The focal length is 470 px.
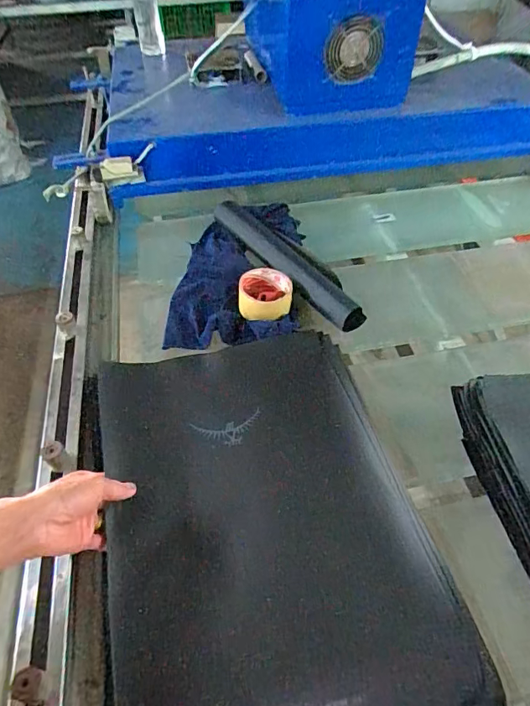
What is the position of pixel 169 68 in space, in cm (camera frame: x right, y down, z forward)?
(-24.6, -73.7, 122.7)

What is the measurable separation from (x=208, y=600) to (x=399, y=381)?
1.198 ft

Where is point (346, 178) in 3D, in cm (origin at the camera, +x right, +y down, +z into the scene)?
(15.9, -33.9, 92.0)

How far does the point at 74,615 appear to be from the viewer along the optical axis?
46.3cm

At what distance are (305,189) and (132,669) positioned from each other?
0.799m

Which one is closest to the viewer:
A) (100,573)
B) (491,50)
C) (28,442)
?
(100,573)

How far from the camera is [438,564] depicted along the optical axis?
0.466 metres

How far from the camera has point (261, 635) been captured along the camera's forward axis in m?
0.459

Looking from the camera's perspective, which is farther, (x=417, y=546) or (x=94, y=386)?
(x=94, y=386)

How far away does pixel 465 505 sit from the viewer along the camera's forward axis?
1.781 feet

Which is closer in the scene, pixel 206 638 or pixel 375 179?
pixel 206 638

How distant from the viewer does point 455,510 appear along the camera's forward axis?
0.542 meters

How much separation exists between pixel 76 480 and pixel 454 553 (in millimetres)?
404

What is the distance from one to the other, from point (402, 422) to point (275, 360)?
0.187 m

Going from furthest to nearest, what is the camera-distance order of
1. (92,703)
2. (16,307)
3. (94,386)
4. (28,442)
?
(16,307)
(28,442)
(94,386)
(92,703)

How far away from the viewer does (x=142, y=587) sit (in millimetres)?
483

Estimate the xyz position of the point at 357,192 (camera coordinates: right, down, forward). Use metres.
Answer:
(0.185, -0.320, 0.944)

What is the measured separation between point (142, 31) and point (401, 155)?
3.259ft

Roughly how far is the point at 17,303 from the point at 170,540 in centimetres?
158.5

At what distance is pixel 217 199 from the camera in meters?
0.879

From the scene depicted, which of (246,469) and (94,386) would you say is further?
(94,386)

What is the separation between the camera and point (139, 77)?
128.7 cm

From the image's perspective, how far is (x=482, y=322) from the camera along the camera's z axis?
718 mm
